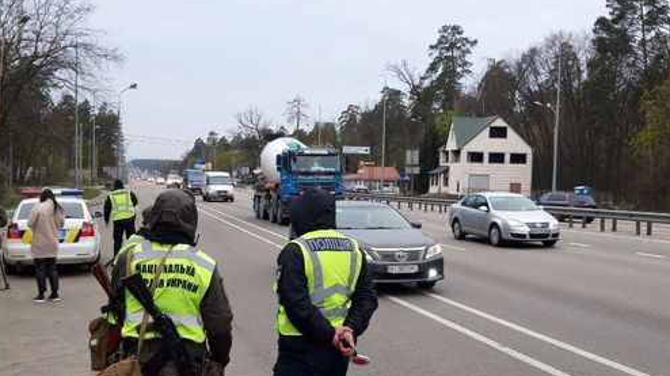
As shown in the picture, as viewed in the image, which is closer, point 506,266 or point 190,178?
point 506,266

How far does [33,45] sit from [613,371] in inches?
1460

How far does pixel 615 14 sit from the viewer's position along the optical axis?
61.5 m

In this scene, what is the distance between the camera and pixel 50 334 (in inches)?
355

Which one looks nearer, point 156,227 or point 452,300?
point 156,227

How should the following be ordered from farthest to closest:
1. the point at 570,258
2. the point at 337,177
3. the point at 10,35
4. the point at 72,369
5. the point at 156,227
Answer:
the point at 10,35, the point at 337,177, the point at 570,258, the point at 72,369, the point at 156,227

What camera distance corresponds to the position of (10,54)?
125ft

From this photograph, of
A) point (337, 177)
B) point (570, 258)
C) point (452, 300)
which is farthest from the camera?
point (337, 177)

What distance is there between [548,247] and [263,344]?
45.7 feet

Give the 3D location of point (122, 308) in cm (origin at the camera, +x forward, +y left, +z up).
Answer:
(404, 114, -65)

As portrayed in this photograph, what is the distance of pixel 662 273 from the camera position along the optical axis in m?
15.0

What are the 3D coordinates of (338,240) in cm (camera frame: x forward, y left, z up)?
(424, -2, -30)

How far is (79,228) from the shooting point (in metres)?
14.3

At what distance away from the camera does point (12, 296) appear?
39.2 ft

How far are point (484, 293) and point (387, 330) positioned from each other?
11.5 ft

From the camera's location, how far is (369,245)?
40.1 ft

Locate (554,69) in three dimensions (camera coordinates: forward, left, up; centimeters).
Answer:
(7868, -2289, 1230)

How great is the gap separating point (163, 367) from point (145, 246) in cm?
66

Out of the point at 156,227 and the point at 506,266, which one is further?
the point at 506,266

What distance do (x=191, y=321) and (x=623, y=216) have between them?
86.7 ft

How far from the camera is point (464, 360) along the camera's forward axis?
7601 millimetres

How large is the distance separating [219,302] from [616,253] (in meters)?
17.4

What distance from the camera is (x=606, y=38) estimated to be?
204ft
